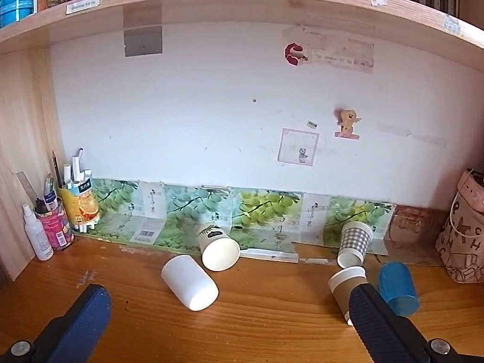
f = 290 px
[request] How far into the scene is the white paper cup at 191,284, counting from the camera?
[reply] 0.444m
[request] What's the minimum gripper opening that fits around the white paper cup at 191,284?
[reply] 0.061m
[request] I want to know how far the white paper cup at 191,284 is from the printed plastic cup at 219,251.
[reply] 0.096m
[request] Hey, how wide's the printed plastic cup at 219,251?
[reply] 0.066m
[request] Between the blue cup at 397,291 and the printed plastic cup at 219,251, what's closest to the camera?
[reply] The blue cup
